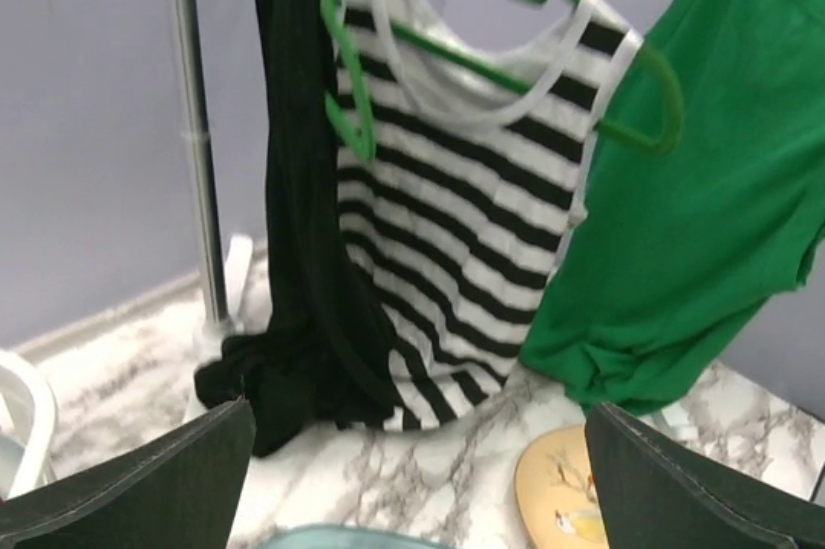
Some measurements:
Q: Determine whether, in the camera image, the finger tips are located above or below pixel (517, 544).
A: Above
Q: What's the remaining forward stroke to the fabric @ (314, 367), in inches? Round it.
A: 10in
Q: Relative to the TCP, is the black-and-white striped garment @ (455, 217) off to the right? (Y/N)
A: Y
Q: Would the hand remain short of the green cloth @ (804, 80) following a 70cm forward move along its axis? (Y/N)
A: N
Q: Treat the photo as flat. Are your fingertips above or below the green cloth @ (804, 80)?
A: Below
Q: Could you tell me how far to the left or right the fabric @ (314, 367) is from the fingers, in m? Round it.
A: 0.12m left
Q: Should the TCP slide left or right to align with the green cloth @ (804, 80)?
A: Right
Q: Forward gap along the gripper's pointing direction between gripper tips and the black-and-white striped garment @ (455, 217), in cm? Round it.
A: 38cm
